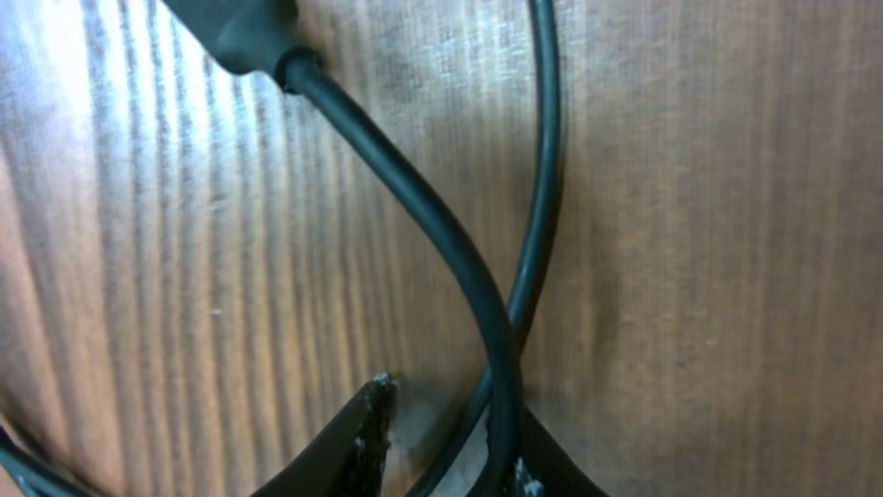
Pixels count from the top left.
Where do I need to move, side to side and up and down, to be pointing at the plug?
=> 3.2 centimeters left, 7.3 centimeters up
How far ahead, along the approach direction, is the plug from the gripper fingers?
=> 1.2 centimeters
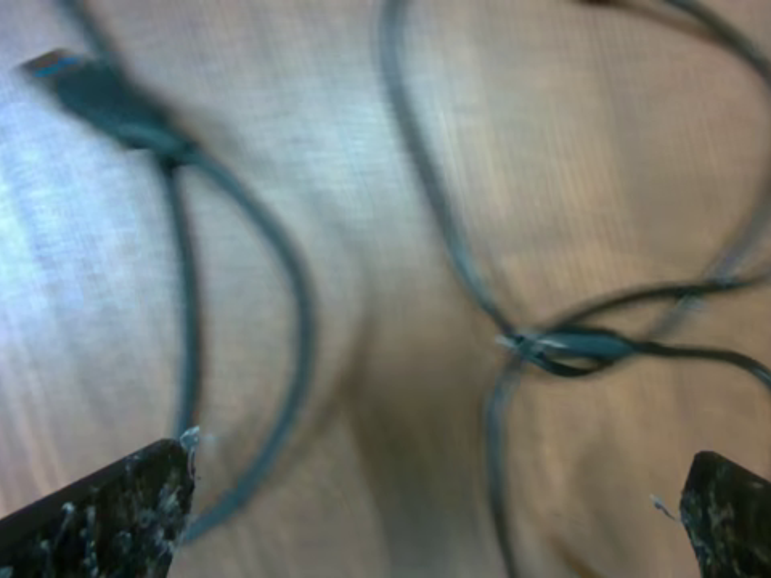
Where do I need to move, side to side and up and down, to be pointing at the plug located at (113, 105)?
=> 8.7 centimeters left, 5.6 centimeters up
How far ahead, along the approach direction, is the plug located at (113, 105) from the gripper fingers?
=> 7.3 centimeters
